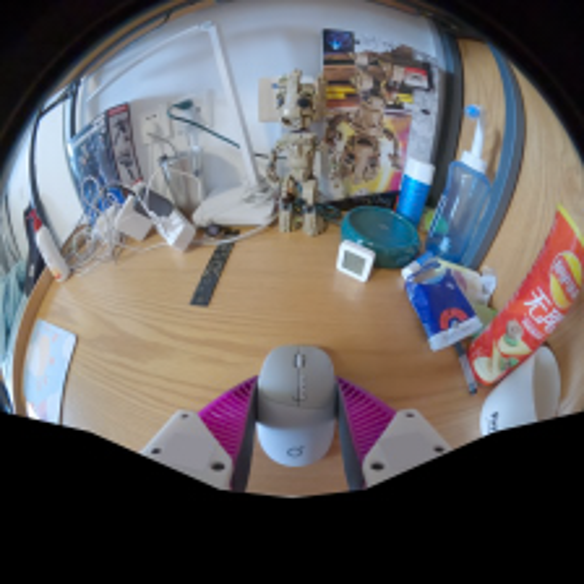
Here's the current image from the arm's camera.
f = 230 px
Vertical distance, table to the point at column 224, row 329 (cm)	0.0
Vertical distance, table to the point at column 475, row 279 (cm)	2.3
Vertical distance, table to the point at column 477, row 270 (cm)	2.2
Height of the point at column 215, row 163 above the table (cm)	8.6
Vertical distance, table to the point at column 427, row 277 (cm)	2.5
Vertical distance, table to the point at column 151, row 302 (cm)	0.0
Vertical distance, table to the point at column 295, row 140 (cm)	14.2
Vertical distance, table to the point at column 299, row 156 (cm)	11.8
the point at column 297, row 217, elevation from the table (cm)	2.3
